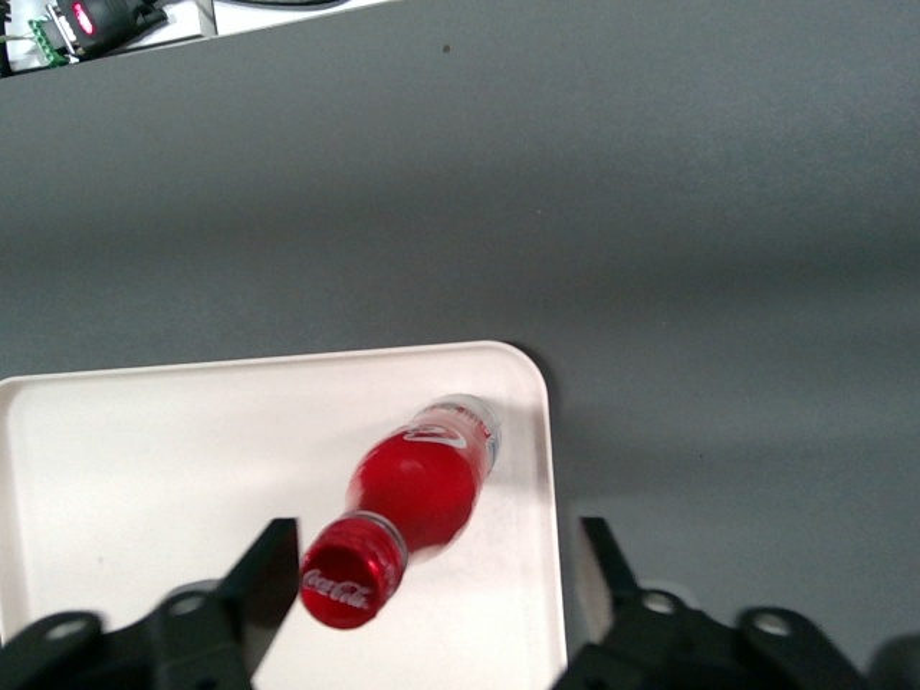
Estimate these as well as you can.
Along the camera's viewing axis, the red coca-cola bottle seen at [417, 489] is 20 cm out.
